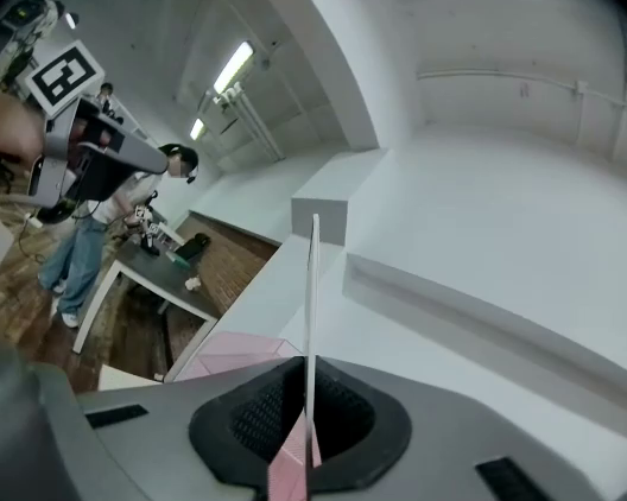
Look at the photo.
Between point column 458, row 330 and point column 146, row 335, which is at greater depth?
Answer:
point column 146, row 335
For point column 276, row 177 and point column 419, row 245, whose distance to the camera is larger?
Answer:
point column 276, row 177
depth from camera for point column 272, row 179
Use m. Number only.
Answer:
2.26
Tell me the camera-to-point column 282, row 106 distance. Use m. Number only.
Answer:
2.39
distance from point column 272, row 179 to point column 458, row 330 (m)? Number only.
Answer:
2.38
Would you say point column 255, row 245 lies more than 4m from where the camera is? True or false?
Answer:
false
